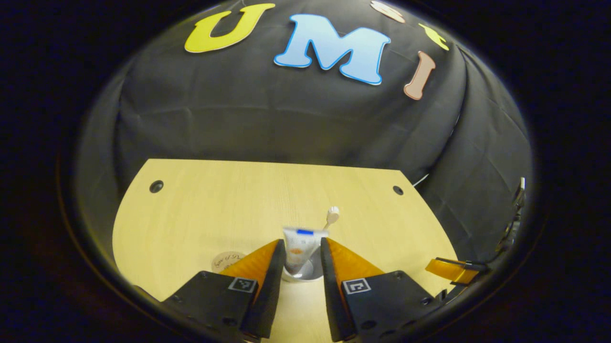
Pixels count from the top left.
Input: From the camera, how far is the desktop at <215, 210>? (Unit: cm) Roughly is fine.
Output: 35 centimetres
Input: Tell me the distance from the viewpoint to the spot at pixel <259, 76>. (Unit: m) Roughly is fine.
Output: 0.40 metres
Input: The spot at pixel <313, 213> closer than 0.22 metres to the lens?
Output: no
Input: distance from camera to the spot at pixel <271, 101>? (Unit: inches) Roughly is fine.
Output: 19 inches
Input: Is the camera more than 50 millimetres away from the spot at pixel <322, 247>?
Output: yes
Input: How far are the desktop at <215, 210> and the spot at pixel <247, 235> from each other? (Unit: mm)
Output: 121 millimetres
